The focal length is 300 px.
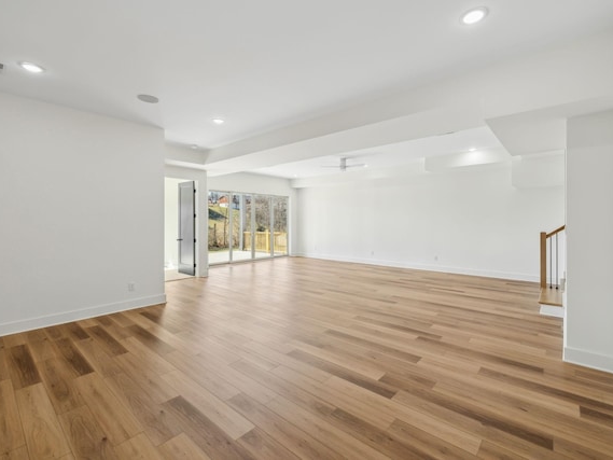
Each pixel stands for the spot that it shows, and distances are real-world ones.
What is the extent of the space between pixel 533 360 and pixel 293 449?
2.44 m

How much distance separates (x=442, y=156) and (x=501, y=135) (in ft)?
11.0

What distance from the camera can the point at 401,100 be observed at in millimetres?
3310

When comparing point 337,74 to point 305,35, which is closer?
point 305,35

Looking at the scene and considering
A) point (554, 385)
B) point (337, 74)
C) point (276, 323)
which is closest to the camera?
point (554, 385)

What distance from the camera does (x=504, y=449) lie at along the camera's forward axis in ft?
5.46

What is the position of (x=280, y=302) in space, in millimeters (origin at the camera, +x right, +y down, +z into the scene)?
(-411, 1166, 4840)

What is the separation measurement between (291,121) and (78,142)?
281cm

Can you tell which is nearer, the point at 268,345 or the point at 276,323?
the point at 268,345

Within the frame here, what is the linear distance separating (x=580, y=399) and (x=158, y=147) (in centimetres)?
562

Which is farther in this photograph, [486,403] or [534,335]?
[534,335]

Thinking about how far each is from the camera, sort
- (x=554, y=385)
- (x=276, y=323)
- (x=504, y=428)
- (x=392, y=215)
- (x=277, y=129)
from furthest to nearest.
(x=392, y=215) > (x=277, y=129) > (x=276, y=323) > (x=554, y=385) > (x=504, y=428)

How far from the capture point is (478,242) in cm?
696

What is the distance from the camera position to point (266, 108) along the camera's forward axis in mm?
3851

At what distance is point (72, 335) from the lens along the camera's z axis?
347 centimetres

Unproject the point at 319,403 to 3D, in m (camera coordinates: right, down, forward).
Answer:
(0.10, 1.23, 2.12)

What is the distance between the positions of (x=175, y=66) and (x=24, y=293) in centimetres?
320

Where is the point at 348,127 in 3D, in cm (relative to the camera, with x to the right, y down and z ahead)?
(54, -130, 377)

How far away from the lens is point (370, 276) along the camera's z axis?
23.2ft

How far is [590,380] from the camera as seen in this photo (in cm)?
238

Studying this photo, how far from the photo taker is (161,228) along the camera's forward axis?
476 cm

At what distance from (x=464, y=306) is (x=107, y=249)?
5.28 meters

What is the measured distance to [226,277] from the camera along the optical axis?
7.06m
